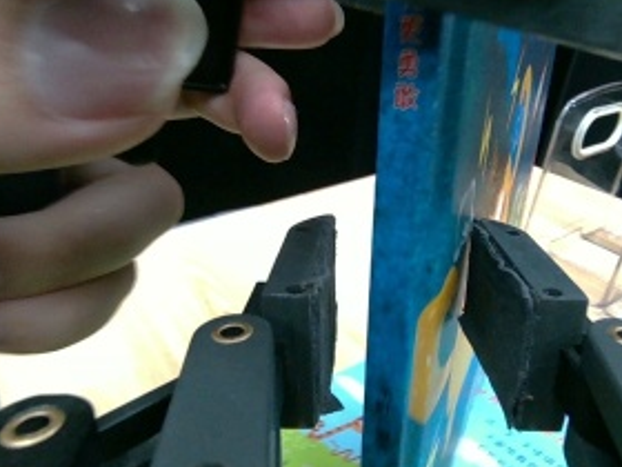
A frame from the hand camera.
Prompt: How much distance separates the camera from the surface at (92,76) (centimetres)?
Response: 7.7 cm

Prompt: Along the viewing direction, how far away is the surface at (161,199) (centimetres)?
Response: 12.3 cm

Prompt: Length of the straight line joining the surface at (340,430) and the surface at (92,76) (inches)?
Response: 8.3 in

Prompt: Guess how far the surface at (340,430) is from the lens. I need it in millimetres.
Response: 241 mm

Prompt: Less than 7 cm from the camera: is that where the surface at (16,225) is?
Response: no

